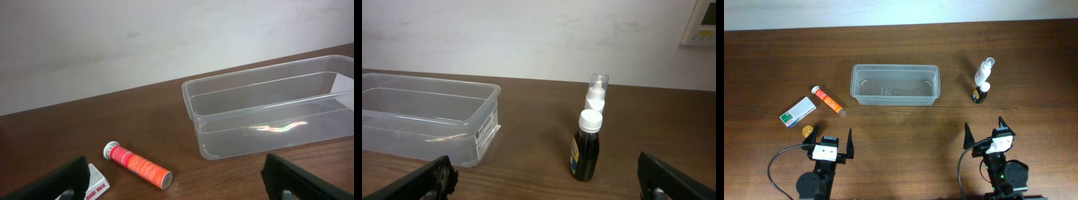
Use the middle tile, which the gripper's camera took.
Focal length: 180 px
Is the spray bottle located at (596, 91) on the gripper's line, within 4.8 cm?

Nope.

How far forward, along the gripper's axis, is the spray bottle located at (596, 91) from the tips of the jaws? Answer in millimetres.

206 mm more.

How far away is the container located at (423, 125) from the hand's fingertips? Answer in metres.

Around 0.232 m, I'd say.

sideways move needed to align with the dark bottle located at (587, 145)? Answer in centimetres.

Maybe 6.8 cm to the right.

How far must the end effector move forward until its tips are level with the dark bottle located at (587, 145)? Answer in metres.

Close to 0.128 m.

